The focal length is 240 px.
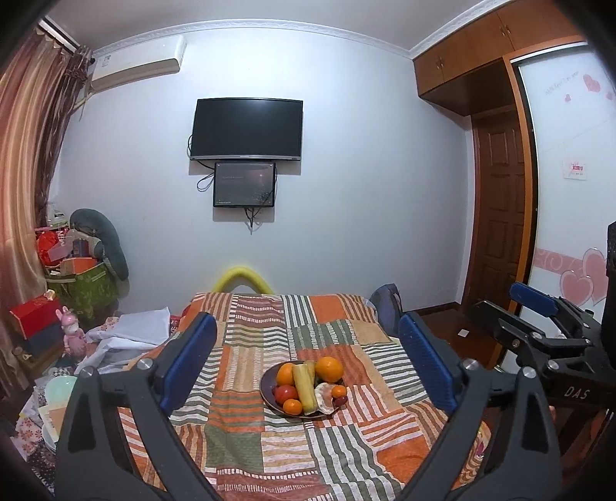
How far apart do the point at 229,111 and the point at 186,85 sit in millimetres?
458

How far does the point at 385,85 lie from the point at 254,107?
3.627 ft

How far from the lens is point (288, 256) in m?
1.62

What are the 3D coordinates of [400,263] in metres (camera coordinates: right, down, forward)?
(0.748, 0.125, 1.854)

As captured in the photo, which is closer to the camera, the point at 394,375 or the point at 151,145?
the point at 394,375

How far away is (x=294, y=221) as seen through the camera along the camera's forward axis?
5.216 ft

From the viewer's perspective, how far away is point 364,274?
1.79 metres

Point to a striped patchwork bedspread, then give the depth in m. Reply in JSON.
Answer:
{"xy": [250, 442], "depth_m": 0.308}

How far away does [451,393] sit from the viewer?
0.216ft

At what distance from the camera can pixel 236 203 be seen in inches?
55.35

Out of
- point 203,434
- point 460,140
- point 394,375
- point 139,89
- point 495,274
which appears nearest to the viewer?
point 203,434

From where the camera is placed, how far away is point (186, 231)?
4.677 feet

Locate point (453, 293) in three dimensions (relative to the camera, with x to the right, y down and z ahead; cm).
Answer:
(149.4, 46.5, 210.6)

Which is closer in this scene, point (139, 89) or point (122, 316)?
point (122, 316)

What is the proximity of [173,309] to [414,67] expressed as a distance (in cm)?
289.0

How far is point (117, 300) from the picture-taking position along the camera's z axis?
4.457 ft

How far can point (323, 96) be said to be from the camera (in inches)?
57.89

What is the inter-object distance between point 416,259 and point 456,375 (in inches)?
79.35
